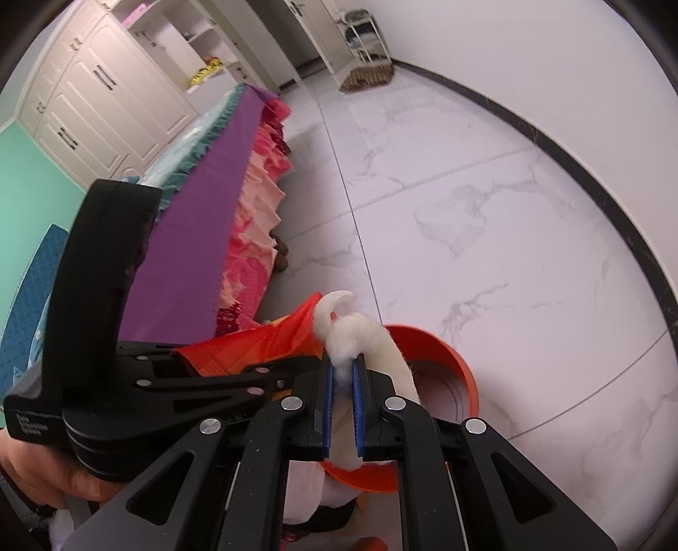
| additional distance the point at (358, 185) beyond the point at (248, 187) | 10.4 inches |
| additional distance the point at (412, 115) beyond the point at (501, 140) | 12.4 inches |
| additional distance the point at (445, 243) beyond the point at (356, 322) | 21.4 inches |
| real distance the point at (501, 140) to the point at (445, 243) | 22.5 inches |
